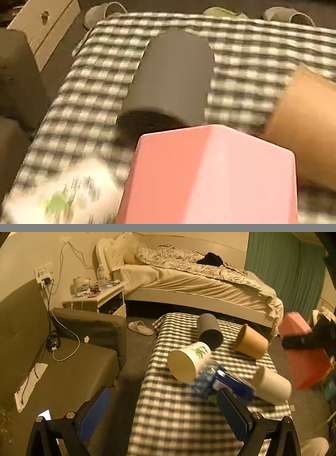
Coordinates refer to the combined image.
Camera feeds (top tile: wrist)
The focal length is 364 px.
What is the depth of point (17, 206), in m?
0.235
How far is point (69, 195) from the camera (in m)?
0.248
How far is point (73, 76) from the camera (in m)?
0.386
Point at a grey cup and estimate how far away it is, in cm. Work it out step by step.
Position in the image: (171, 86)
Edge pixels: (133, 79), (207, 100)
Size in pixels = √((207 − 133)² + (100 − 79)²) = 77 px
Physical size ≈ 6.4 cm
Distance = focal length × physical size / size in pixels = 364 × 6.4 / 77 = 30.3 cm
